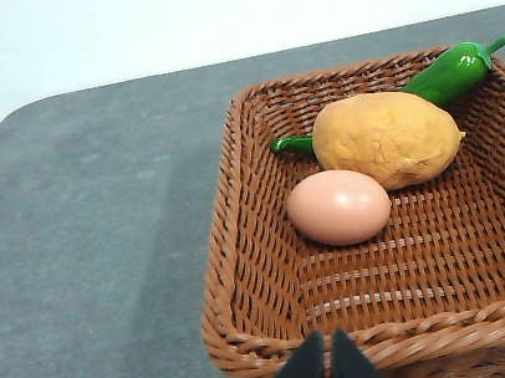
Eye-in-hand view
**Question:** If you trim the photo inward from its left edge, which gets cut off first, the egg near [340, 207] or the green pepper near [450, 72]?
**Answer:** The egg

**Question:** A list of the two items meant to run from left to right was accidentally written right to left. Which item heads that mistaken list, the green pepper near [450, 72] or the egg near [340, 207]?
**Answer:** The green pepper

